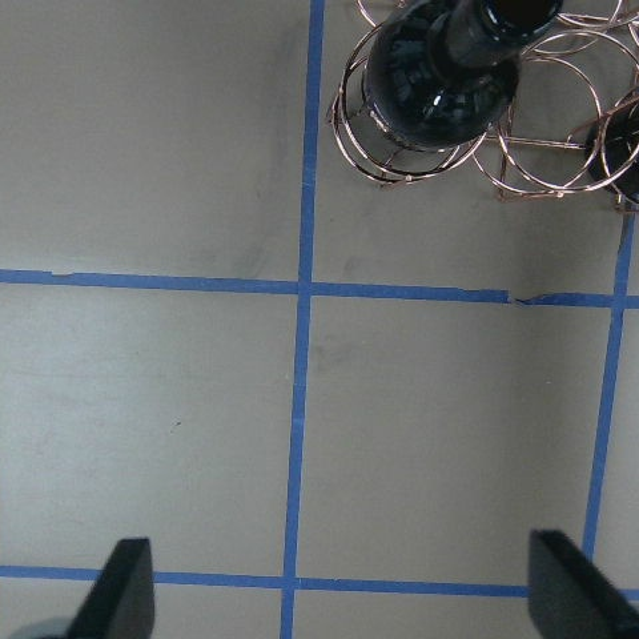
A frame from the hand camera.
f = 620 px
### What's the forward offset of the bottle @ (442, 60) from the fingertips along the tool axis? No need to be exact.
5 in

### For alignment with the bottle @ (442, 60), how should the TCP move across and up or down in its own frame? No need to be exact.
2 in to the right, 6 in up

